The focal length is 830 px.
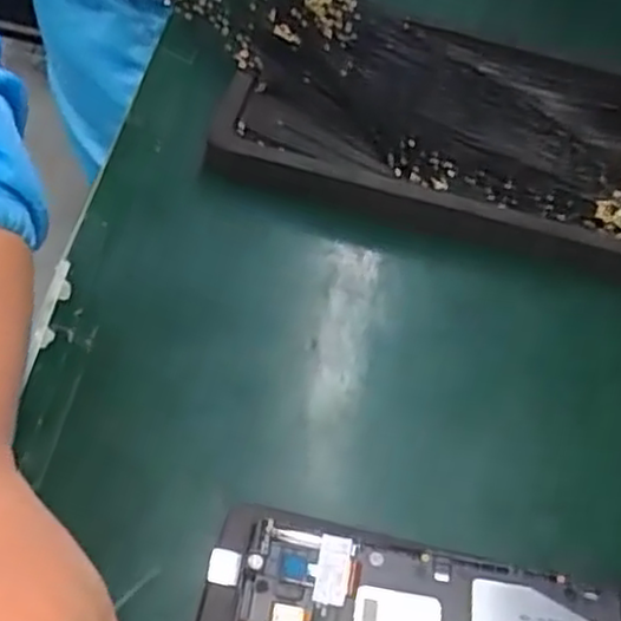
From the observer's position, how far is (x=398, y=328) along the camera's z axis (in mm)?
363

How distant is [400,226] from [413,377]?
91mm

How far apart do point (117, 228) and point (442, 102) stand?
0.187 m

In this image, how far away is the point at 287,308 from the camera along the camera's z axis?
0.360m

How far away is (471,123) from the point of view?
1.434 ft

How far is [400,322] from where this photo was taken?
367mm

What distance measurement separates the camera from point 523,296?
378 millimetres

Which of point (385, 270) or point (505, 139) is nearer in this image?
point (385, 270)

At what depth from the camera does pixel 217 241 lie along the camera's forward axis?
38.0 centimetres

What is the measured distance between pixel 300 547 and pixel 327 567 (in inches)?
0.43

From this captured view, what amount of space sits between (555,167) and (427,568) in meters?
0.238

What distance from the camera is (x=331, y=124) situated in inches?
16.88

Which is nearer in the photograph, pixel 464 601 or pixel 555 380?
pixel 464 601

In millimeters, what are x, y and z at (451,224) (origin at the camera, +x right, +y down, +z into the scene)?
(68, -41, 400)

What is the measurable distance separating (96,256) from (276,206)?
0.307ft

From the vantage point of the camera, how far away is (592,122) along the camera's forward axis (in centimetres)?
45.3

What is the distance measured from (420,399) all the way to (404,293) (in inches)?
2.47

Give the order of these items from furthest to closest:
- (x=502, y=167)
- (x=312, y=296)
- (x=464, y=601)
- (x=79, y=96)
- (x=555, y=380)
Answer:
(x=79, y=96)
(x=502, y=167)
(x=312, y=296)
(x=555, y=380)
(x=464, y=601)

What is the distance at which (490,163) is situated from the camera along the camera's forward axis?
42.6cm

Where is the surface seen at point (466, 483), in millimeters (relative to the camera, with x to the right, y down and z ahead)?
(60, 67, 318)

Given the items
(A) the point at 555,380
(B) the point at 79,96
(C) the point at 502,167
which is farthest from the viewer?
(B) the point at 79,96

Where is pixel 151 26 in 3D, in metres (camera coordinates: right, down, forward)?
(-0.161, -0.288, 0.850)

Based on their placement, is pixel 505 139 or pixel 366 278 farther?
pixel 505 139
